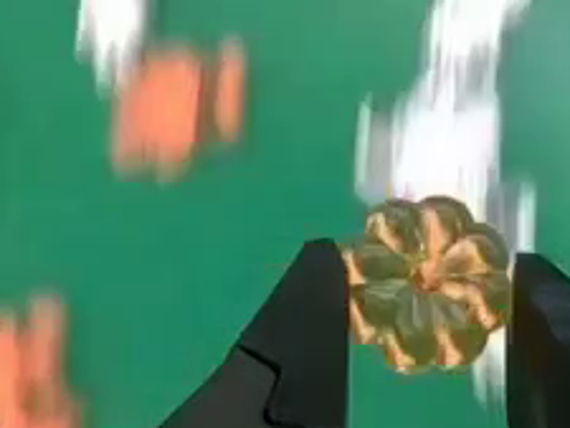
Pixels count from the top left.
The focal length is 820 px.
(1) What's the camera depth reading for the spot at pixel (54,39)?
A) 398 mm B) 254 mm C) 103 mm D) 162 mm
Solution: B) 254 mm
(2) Give me the range from the camera to the spot at pixel (368,79).
A) 27 mm B) 117 mm C) 56 mm D) 242 mm
Solution: D) 242 mm
(3) If you stretched a string from the spot at pixel (363,264) straight to the spot at pixel (125,135), how long would it be?
A) 76 mm B) 158 mm
Solution: B) 158 mm
(4) Which one is farther, camera-wise: the spot at pixel (125,135) or the spot at pixel (363,264)?
A) the spot at pixel (363,264) B) the spot at pixel (125,135)
Solution: B) the spot at pixel (125,135)
(5) Less than 350 mm between the lens and the spot at pixel (133,340)?
A) Yes B) No
Solution: A) Yes
(6) Now find how far the spot at pixel (112,120) is from the spot at pixel (54,39).
Solution: 31 mm.
